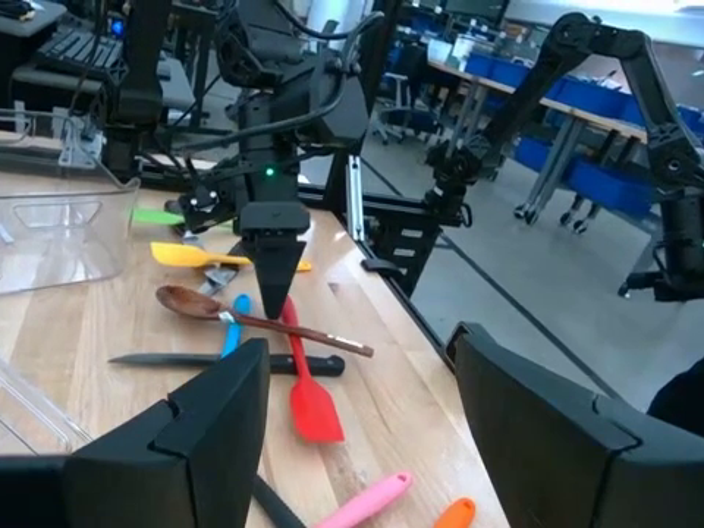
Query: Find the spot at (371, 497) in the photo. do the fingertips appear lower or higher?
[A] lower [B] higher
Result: [B]
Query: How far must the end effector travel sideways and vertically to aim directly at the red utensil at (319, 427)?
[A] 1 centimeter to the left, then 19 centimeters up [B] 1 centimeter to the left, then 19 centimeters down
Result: [B]
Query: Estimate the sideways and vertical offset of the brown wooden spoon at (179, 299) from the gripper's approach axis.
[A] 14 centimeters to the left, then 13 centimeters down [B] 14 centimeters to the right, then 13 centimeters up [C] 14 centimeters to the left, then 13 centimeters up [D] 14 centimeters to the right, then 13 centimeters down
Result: [A]
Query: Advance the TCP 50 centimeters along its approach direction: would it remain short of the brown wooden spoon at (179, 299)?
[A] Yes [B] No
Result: [B]
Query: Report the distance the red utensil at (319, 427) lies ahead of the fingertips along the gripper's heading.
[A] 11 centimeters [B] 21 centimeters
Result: [B]
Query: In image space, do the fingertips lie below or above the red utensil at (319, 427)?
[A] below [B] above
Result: [B]
